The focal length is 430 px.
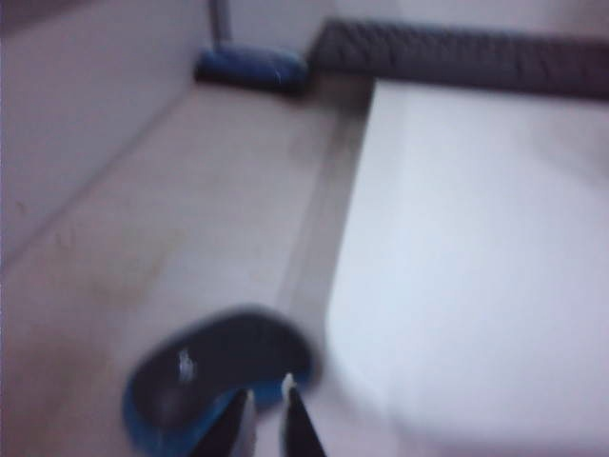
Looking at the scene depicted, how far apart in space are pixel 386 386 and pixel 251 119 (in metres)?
0.346

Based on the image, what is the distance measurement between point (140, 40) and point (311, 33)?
0.707 feet

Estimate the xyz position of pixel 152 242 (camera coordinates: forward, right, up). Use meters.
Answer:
(0.311, -0.115, -0.009)

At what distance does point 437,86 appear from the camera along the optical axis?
0.413 meters

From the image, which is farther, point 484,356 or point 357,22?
point 357,22

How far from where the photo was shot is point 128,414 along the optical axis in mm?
192

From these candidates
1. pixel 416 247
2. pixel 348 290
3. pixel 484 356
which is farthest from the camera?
pixel 416 247

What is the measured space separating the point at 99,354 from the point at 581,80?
1.444 ft

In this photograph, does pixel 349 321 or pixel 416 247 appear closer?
pixel 349 321

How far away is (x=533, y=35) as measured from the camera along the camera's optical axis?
47.4cm

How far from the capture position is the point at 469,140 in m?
0.339

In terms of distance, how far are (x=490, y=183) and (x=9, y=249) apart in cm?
32.8

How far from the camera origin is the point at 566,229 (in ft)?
0.854

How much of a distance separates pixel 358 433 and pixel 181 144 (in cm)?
31.1

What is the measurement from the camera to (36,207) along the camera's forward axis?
0.310 meters

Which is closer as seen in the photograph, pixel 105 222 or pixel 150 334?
pixel 150 334

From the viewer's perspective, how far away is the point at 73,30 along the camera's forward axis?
1.051 feet

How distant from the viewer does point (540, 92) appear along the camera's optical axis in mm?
401

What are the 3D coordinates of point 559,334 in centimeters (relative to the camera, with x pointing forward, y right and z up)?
(20.2, 11.5, -4.9)

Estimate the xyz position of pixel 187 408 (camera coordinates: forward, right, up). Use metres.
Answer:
(0.191, -0.055, -0.079)

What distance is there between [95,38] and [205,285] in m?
0.222

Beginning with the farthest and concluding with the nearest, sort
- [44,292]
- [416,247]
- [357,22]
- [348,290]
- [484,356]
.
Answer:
[357,22]
[44,292]
[416,247]
[348,290]
[484,356]

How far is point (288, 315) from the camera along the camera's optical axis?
0.865ft
